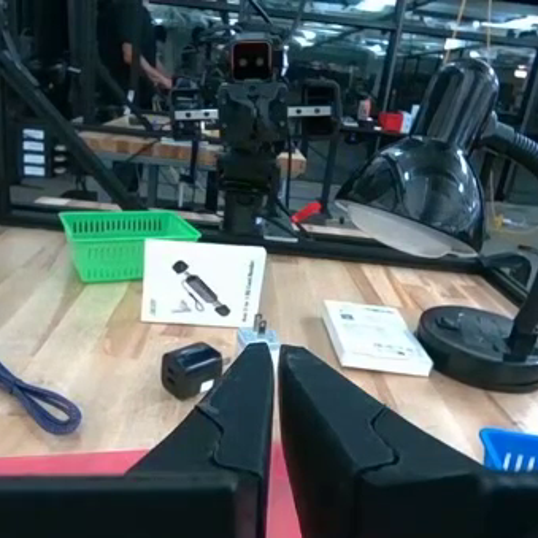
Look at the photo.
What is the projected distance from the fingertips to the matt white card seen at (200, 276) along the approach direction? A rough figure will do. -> 38 cm.
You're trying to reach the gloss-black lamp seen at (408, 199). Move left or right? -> Right.
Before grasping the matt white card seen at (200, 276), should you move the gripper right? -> No.
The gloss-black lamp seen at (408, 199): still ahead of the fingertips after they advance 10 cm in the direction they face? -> Yes.
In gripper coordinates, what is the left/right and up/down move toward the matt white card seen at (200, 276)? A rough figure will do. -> Left 4 cm and down 12 cm.
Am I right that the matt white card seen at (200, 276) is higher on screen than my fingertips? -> Yes.
